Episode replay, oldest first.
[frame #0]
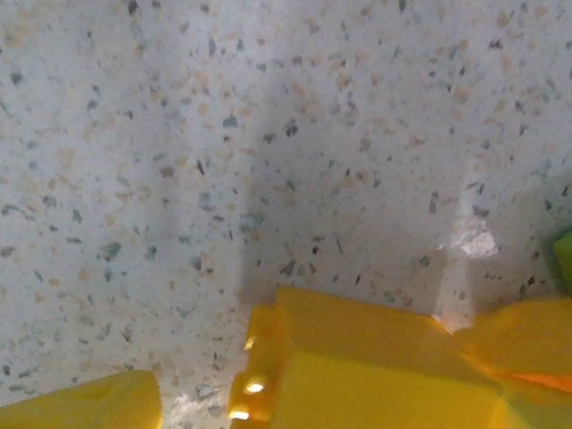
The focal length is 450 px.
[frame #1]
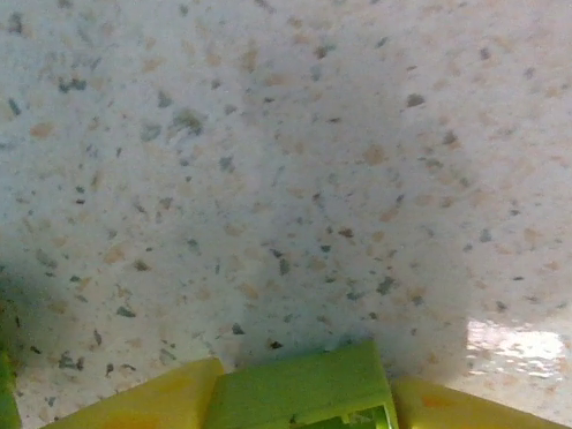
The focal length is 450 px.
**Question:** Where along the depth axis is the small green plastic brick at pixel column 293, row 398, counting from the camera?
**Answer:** 0.078 m

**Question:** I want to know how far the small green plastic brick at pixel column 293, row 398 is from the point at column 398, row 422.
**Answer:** 0.019 m

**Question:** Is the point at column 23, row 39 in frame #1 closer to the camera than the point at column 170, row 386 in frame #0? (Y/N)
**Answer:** Y

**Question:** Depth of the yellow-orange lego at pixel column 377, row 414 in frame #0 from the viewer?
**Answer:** 0.071 m

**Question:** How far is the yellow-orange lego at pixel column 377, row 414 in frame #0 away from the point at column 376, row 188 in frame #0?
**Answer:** 0.047 m

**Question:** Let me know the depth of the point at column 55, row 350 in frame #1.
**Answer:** 0.095 m

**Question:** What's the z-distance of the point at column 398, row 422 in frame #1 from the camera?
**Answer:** 0.078 m

